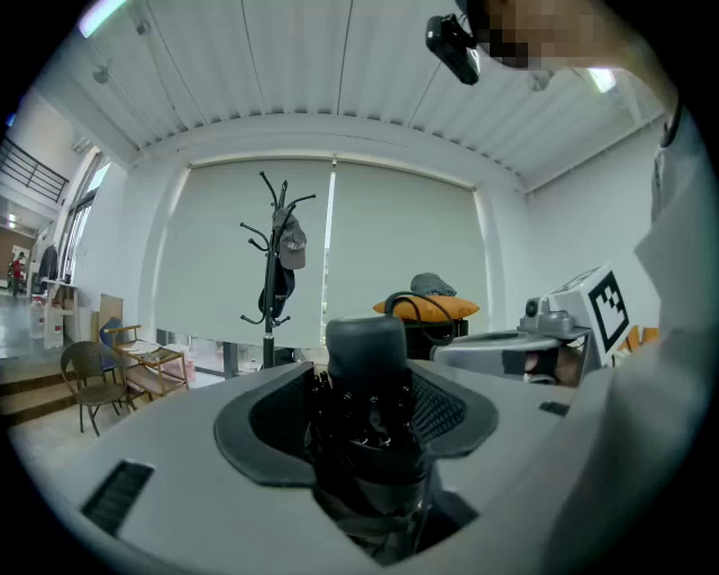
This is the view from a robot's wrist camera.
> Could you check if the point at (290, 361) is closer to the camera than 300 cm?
Yes.
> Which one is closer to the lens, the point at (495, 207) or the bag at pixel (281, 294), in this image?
The bag at pixel (281, 294), it seems.
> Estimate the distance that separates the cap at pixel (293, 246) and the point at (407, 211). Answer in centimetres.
roughly 128.4 cm
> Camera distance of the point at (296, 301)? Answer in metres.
Around 1.308 m.
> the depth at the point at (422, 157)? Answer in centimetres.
149.1 cm, roughly.
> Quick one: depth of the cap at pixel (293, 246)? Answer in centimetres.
About 69.4 cm from the camera.
